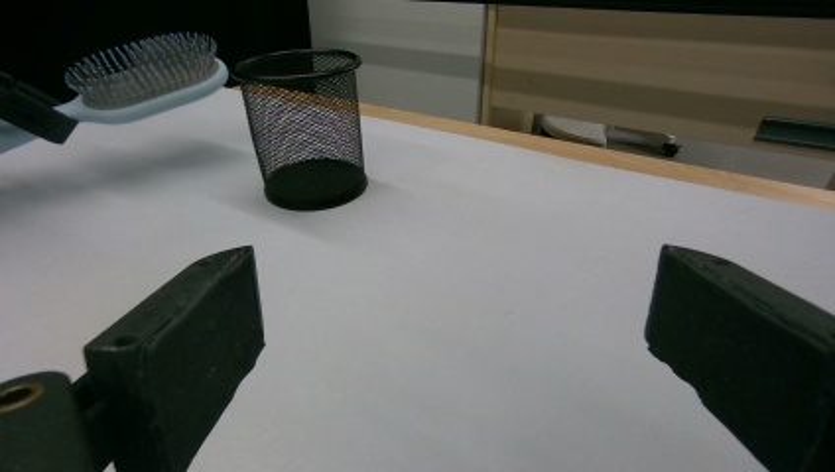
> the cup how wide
Roughly 7.6 cm.
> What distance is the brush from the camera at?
Approximately 33.9 cm.
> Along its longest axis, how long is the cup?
12.7 cm.
